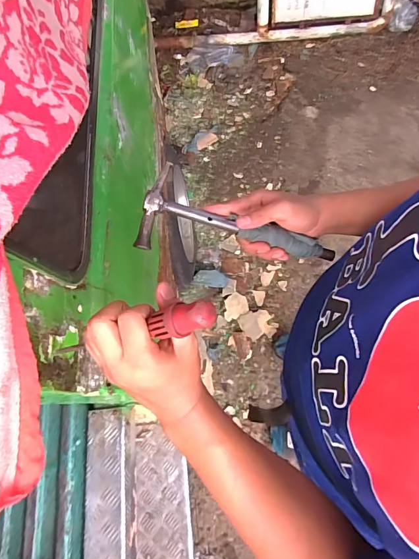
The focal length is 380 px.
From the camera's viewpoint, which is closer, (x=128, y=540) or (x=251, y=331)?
(x=128, y=540)

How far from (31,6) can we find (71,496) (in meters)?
0.933

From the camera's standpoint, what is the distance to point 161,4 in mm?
1750

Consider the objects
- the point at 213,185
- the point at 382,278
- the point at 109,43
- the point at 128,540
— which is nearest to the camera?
the point at 382,278

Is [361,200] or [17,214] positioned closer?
[17,214]

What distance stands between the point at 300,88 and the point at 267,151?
376 mm

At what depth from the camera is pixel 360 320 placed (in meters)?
0.323

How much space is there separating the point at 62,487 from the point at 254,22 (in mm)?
2035

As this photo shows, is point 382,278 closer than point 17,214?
No

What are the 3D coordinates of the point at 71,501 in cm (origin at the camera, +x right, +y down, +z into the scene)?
(-29.5, 46.5, 90.2)

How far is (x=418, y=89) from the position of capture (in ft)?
5.225

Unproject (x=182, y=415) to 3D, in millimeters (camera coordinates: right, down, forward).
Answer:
(-23, 116, 356)

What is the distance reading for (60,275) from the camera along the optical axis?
45.5cm

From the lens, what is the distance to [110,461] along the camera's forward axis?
901 millimetres

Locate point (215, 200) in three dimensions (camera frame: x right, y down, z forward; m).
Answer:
(0.030, -0.348, 1.585)

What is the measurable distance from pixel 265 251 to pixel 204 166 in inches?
48.73

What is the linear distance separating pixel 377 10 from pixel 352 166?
88.0 cm

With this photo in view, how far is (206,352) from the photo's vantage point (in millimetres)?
1412

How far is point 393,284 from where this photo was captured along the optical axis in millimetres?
284

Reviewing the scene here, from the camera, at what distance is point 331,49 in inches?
66.66

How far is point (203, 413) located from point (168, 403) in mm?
33

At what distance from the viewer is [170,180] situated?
1112 millimetres

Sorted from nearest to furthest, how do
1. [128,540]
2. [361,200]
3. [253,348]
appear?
[361,200], [128,540], [253,348]
